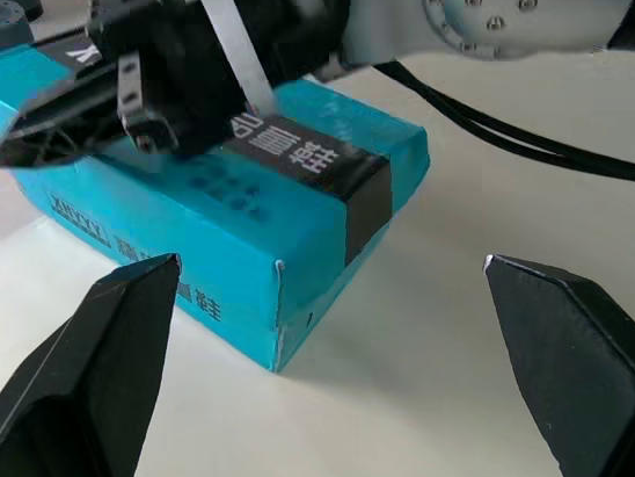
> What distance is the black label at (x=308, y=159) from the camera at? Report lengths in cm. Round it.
20cm.
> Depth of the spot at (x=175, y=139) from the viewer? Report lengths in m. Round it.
0.16m.
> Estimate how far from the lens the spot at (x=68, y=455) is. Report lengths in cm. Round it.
6cm.
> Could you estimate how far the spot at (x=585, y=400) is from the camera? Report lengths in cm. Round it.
7cm.
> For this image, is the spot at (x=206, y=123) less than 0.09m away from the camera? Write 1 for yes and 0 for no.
0
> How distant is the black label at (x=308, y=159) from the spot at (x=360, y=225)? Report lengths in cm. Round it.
4cm.
